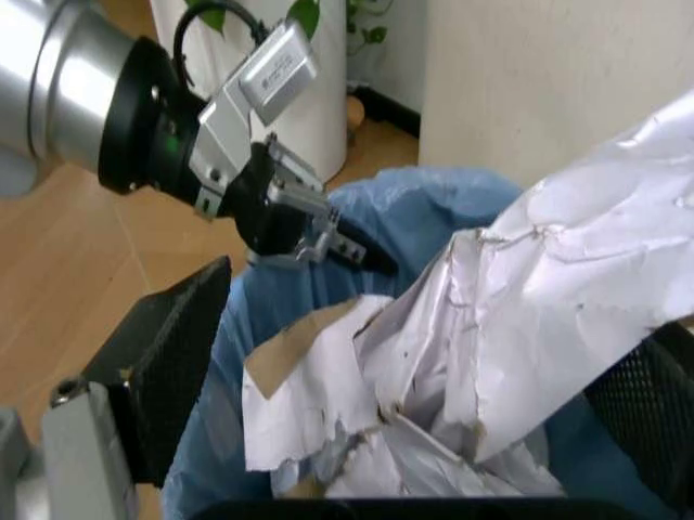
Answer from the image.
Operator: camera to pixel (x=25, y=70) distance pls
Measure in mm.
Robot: About 158mm from the camera.
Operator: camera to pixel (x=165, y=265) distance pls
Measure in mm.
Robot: About 867mm from the camera.
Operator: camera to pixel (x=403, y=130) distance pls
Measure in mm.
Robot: About 1190mm from the camera.
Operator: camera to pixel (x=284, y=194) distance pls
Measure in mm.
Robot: About 204mm from the camera.
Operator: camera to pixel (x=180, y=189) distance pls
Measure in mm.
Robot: About 196mm from the camera.
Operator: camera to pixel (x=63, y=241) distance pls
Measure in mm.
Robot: About 947mm from the camera.
